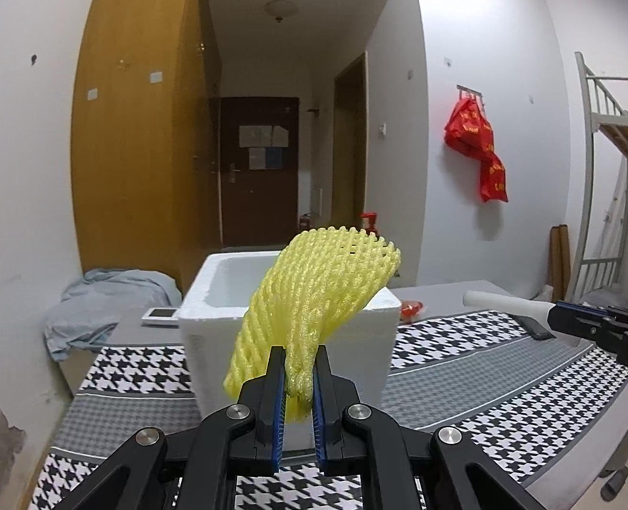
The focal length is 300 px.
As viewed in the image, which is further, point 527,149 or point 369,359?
point 527,149

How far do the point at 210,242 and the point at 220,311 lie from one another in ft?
8.70

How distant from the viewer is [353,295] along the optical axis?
0.451 feet

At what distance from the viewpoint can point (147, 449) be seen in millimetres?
54

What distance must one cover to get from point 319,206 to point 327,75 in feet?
5.18

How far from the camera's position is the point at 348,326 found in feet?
0.70

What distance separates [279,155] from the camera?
3759mm

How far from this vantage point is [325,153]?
314.7 cm

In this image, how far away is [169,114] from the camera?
3.816 feet

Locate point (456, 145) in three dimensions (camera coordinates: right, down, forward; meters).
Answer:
(0.757, -0.589, 1.364)

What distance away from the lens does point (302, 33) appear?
8.141 feet

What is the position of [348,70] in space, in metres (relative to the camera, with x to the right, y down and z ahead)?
(0.325, -1.668, 2.268)

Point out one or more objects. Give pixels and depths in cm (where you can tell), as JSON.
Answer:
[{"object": "white foam box", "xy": [343, 338], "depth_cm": 21.5}, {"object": "yellow foam net sleeve", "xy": [319, 290]}]

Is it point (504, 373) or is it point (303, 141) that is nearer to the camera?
point (504, 373)

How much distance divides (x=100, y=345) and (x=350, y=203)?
8.385ft

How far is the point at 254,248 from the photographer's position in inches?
153.31

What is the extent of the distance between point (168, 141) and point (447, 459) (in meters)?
1.48

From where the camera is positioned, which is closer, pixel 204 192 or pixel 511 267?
pixel 511 267
